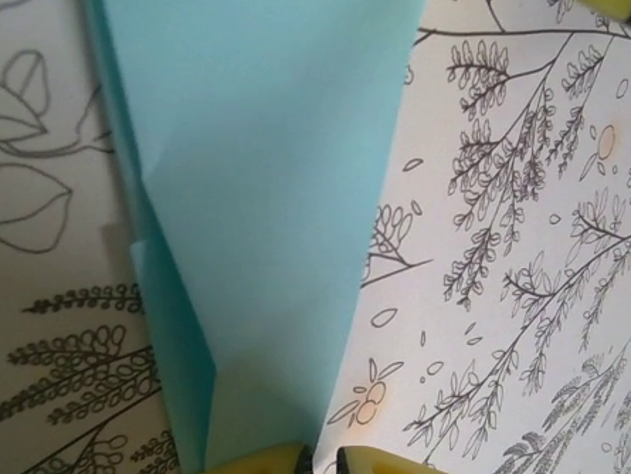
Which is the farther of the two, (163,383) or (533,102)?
(533,102)

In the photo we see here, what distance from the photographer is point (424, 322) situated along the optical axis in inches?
4.27

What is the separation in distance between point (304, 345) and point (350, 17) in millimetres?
49

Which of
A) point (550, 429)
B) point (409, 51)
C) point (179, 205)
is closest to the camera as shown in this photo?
point (179, 205)

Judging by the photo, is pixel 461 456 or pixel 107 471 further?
pixel 461 456

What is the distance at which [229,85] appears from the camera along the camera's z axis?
0.224ft

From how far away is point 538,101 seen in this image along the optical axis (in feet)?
0.385

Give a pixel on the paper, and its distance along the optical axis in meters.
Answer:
[265,139], 0.074 meters

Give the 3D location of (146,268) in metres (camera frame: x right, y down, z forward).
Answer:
(-0.020, 0.004, 0.066)

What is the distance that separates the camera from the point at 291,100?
0.246ft

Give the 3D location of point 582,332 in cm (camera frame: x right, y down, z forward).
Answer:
(8.0, 2.9, 16.4)

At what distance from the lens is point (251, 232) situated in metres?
0.075

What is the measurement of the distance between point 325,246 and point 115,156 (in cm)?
3.5

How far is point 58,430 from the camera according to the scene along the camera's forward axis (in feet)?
0.208

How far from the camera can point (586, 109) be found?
13.3cm

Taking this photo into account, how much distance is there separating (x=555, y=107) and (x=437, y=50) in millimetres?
44

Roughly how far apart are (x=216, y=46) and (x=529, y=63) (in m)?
0.072

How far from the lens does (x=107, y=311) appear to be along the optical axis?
0.064m
